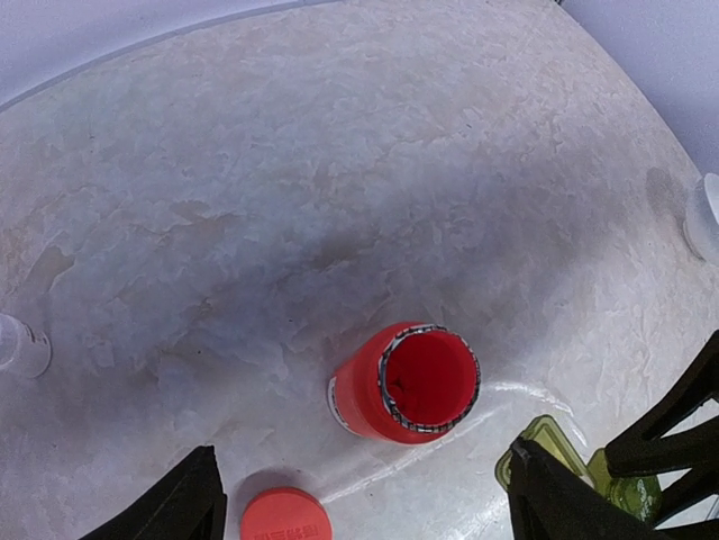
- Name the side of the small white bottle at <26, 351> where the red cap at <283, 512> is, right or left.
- Right.
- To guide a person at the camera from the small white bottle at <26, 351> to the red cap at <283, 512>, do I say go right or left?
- Right.
